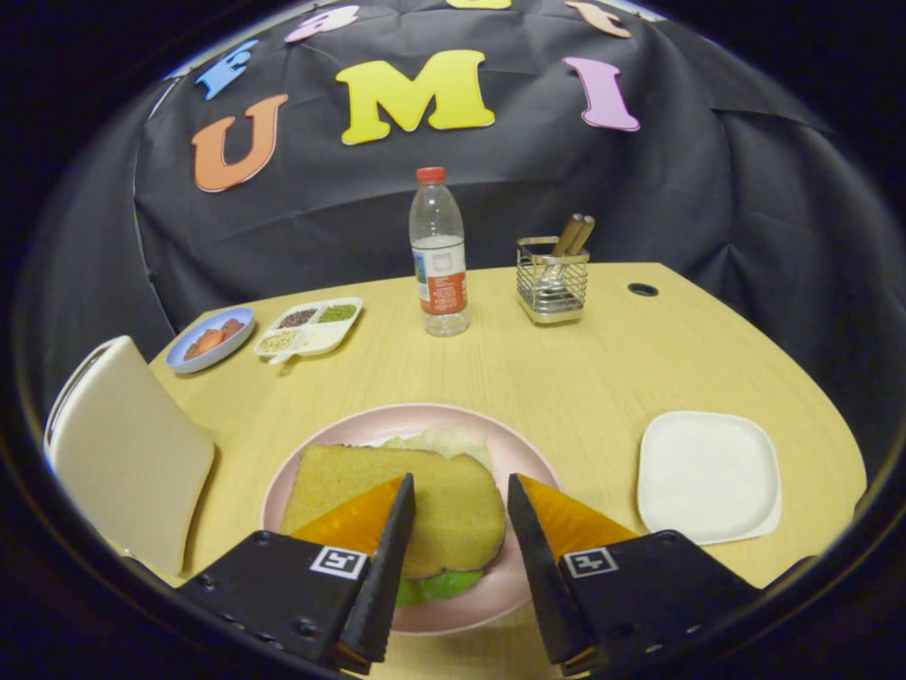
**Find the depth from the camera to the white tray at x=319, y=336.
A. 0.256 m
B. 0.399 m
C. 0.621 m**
B

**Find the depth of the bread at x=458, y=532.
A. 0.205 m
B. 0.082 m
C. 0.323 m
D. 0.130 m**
D

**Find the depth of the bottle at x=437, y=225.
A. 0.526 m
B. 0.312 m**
B

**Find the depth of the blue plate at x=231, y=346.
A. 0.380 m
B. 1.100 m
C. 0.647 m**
A

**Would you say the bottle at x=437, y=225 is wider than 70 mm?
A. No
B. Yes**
A

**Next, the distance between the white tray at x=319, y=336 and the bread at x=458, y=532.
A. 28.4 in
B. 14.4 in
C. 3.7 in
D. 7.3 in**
B

